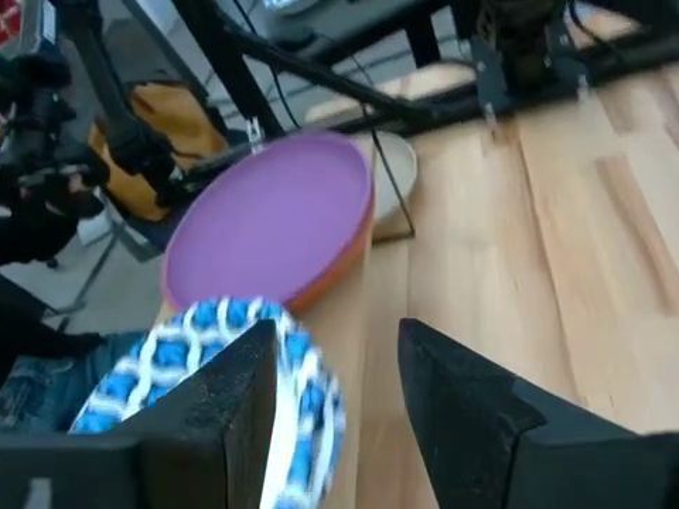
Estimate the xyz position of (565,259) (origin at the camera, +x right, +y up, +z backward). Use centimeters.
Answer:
(21.4, -0.5, -45.5)

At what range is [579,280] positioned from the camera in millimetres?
435

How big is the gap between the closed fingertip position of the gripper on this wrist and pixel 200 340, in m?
0.194

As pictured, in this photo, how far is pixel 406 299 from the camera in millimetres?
496

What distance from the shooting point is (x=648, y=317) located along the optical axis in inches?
15.40

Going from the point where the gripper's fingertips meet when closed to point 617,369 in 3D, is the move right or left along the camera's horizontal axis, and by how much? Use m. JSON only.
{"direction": "right", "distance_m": 0.215}

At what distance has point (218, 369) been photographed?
2.97 inches

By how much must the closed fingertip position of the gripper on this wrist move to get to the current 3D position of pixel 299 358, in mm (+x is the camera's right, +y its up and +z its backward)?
(-22, -34, -125)

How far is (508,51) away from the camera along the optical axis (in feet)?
1.918

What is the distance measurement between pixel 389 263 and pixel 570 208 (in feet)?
0.639

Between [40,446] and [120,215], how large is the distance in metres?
1.428

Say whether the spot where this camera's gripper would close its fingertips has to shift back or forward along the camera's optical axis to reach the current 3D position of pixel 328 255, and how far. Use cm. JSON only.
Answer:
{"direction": "forward", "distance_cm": 21.5}

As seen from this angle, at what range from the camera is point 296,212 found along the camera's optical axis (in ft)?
1.237

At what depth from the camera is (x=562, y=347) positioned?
15.82 inches

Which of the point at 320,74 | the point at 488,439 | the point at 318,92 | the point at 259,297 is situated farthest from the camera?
the point at 318,92

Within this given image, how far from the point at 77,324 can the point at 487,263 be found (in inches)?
85.15

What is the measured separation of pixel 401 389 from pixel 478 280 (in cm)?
13.7

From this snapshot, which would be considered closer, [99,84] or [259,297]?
[259,297]

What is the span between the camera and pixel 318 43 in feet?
2.874

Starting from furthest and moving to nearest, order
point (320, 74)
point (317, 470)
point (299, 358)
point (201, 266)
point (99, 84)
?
point (99, 84), point (320, 74), point (201, 266), point (299, 358), point (317, 470)

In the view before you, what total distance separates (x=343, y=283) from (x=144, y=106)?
121.4cm

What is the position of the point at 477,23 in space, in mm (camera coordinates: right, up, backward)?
(172, 290, -589)

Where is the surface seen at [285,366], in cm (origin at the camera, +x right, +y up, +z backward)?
(-2.9, -5.9, -24.0)

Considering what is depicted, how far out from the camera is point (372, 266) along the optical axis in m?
0.545

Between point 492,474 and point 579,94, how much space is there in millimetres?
628

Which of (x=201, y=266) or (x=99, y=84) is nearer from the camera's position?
(x=201, y=266)

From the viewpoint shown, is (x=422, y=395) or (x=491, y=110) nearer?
(x=422, y=395)
